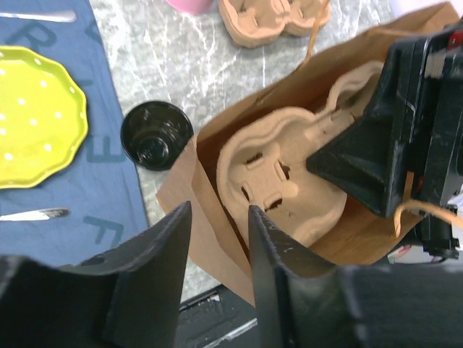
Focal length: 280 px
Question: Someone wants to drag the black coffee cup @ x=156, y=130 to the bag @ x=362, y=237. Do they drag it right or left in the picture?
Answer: right

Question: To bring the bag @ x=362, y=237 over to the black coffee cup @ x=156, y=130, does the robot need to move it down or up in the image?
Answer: up

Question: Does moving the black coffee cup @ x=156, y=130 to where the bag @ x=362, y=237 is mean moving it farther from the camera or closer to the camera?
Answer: closer

